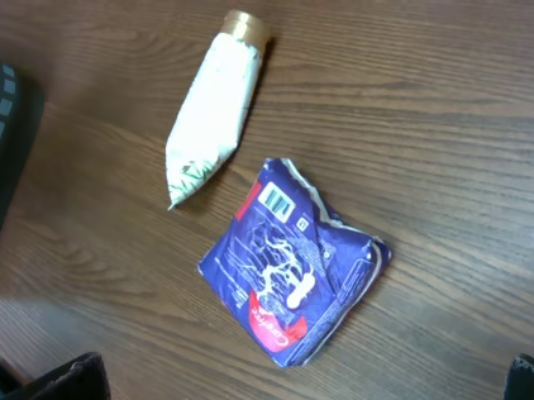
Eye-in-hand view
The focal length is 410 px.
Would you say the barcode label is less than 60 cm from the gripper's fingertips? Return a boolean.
True
